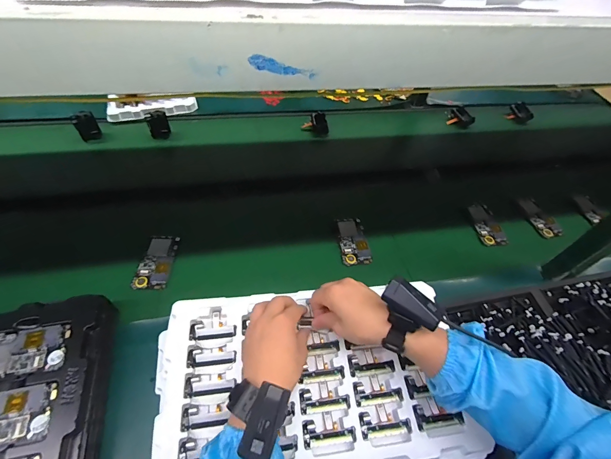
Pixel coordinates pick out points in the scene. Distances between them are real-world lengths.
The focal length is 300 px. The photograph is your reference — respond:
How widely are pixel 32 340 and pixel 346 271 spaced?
1.746 ft

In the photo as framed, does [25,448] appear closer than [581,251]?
Yes

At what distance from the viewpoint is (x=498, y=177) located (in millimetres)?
838

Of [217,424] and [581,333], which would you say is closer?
[217,424]

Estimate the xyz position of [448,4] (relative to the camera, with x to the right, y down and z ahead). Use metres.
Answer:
(0.121, -0.190, 0.258)

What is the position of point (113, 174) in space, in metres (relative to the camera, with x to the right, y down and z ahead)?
(-0.459, -0.131, 0.730)

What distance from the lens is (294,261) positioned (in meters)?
0.653

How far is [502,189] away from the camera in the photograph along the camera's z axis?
2.622ft

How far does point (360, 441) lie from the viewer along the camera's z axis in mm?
393

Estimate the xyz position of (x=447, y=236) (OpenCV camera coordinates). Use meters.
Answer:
(0.319, 0.017, 0.682)

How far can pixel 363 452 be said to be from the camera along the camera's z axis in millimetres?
385

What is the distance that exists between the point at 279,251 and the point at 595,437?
51.9 cm

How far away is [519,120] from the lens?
1.044 m

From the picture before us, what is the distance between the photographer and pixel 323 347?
47.2cm

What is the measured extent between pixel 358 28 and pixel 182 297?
0.521m

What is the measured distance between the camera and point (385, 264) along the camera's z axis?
2.134ft

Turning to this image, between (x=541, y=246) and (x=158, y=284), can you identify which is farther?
(x=541, y=246)

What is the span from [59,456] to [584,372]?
0.731 m

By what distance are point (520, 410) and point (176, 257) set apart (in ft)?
1.920

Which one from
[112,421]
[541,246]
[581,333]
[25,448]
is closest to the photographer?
[25,448]

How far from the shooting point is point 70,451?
38.3 centimetres

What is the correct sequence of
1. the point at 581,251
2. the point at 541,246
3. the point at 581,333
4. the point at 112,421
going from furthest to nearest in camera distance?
1. the point at 541,246
2. the point at 581,251
3. the point at 581,333
4. the point at 112,421

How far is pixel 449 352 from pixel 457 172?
60.9cm
